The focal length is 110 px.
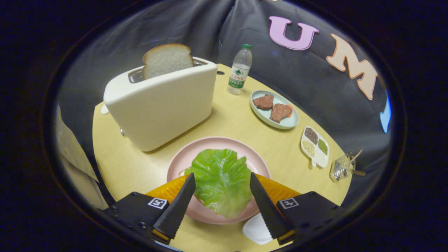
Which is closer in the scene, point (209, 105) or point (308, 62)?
point (209, 105)

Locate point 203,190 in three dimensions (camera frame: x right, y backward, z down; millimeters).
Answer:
(-33, -138, 96)

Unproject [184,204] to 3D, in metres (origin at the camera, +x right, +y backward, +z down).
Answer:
(-0.042, -0.084, 0.084)

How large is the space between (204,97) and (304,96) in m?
0.562

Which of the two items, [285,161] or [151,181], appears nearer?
[151,181]

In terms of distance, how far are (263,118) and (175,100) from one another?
25.6 cm

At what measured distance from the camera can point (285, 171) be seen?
0.863 ft

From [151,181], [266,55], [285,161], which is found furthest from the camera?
[266,55]

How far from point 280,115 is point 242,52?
0.274 meters

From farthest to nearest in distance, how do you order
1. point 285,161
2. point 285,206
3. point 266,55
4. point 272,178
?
point 266,55 → point 285,161 → point 272,178 → point 285,206

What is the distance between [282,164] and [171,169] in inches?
10.65

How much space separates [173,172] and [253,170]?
6.52 inches

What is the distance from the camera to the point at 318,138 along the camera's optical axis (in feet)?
1.137

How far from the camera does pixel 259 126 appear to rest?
34.5cm

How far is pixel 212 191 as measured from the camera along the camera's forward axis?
0.441 feet

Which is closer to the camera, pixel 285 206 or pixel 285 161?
pixel 285 206

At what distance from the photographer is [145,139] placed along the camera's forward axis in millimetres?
180

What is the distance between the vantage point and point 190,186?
0.115m

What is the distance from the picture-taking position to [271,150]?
29.7 centimetres

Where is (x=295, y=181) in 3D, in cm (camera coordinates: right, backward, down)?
(19.3, -24.7, 16.5)

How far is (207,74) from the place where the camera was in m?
0.182

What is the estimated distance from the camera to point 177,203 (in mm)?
70

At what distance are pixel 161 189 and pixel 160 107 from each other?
13.8 centimetres
